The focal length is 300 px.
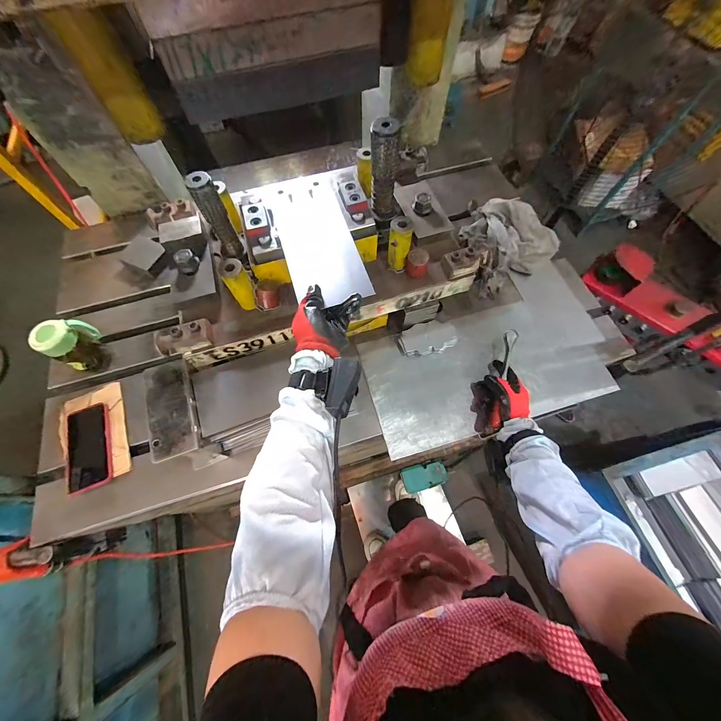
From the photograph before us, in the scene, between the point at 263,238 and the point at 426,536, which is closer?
the point at 263,238

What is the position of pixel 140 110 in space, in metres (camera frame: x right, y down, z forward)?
(-0.204, -0.231, 0.280)

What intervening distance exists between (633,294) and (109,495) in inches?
59.30

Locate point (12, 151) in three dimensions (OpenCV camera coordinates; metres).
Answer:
(-0.927, -0.558, 0.807)

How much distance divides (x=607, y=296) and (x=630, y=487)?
75.6 centimetres

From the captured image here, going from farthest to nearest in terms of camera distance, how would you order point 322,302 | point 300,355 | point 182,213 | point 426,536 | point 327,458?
point 426,536
point 182,213
point 322,302
point 300,355
point 327,458

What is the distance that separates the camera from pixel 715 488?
1.125 m

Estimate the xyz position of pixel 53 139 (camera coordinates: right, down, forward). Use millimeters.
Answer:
(-705, -506, 693)

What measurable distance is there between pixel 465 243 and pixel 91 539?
1.064 metres

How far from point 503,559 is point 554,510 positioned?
46.53 inches

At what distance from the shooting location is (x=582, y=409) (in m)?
1.705

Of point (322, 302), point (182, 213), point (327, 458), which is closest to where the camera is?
point (327, 458)

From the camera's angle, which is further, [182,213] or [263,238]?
[182,213]

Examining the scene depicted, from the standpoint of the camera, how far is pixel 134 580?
3.620 feet

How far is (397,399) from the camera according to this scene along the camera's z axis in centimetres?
63.1

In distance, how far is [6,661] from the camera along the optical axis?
2.218ft

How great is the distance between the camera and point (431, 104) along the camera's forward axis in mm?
873

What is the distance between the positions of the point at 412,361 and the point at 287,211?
0.386 metres

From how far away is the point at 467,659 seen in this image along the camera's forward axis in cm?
21.9

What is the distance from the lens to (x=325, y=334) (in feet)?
1.385

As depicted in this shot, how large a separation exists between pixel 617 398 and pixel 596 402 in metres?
0.096

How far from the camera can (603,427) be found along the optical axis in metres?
1.659

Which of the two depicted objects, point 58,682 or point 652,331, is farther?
point 652,331
